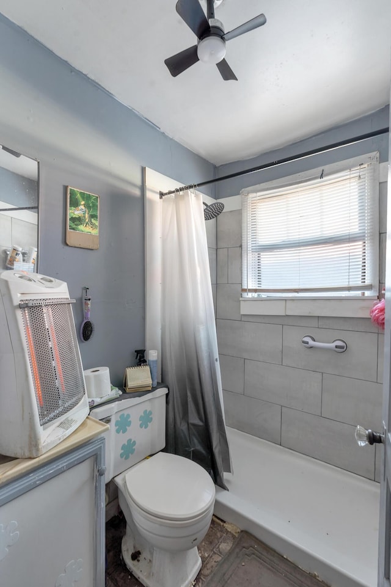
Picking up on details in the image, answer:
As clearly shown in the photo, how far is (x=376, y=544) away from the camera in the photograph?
1.31m

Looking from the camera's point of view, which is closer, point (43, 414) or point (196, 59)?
point (43, 414)

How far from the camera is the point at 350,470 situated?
1768 millimetres

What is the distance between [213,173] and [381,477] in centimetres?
246

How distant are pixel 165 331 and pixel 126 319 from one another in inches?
11.7

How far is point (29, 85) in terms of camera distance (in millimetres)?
1240

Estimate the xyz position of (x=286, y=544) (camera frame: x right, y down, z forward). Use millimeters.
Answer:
(454, 1248, 1292)

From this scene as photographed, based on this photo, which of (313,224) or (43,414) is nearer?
(43,414)

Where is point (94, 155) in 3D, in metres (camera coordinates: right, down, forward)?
(-0.59, -0.80, 1.51)

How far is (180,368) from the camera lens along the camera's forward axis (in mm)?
1745

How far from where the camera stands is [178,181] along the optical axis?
2090 millimetres

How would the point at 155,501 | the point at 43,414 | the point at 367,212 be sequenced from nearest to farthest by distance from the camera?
the point at 43,414
the point at 155,501
the point at 367,212

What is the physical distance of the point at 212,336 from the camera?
1.74m

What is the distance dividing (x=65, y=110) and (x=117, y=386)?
156 centimetres

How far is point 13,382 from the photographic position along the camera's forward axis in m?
0.79

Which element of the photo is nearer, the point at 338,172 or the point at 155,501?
the point at 155,501

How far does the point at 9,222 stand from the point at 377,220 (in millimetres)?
2084

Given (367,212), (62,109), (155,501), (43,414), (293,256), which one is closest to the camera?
(43,414)

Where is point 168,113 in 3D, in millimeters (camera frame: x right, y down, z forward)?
(-181, -1226, 1775)

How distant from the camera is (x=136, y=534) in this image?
4.17 ft

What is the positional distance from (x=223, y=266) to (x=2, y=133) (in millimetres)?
1755

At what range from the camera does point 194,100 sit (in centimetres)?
166

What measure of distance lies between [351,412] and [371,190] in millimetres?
1496
